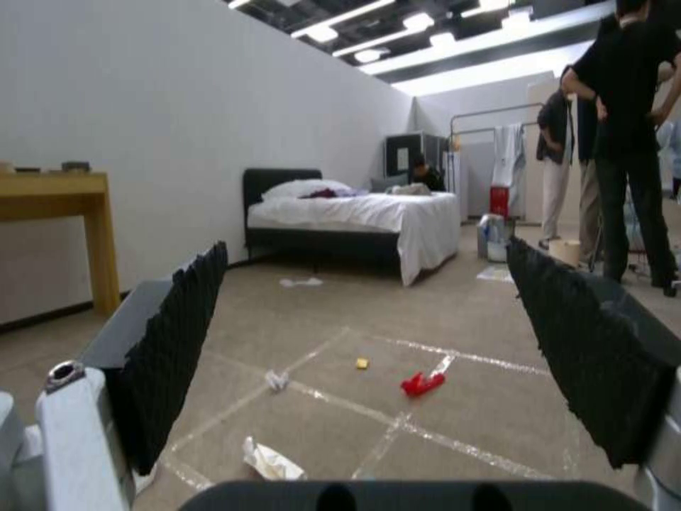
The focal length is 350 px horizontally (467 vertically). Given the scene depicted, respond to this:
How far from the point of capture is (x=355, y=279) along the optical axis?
3072 millimetres

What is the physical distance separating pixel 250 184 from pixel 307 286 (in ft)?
4.65

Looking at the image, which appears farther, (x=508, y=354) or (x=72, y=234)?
(x=72, y=234)

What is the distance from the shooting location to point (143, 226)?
2969 millimetres

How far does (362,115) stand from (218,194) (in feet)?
10.31

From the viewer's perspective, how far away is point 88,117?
263.3 cm

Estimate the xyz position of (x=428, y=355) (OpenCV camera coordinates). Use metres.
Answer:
(0.427, 0.363, 1.678)

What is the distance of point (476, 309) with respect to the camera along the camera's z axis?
2.25 metres

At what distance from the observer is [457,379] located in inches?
57.63

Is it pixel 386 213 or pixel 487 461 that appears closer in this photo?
pixel 487 461

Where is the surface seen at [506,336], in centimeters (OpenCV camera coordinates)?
(87.3, 32.2, 181.8)

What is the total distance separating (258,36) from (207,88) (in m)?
0.92

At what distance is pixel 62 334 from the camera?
2176 mm

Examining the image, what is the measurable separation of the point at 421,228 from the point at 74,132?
8.934 ft

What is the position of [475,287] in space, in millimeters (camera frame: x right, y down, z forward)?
(1044, 187, 2674)

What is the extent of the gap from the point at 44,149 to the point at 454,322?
9.554 feet

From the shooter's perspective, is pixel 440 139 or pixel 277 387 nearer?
pixel 277 387

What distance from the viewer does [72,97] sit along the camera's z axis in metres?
2.55

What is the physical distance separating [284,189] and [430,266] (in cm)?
180.1

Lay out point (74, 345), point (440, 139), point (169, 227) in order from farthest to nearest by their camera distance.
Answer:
point (440, 139)
point (169, 227)
point (74, 345)

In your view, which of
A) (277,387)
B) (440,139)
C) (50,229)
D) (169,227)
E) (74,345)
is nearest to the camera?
(277,387)

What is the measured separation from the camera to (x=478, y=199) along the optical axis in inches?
260.56

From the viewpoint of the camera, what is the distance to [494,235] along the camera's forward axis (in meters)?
3.39
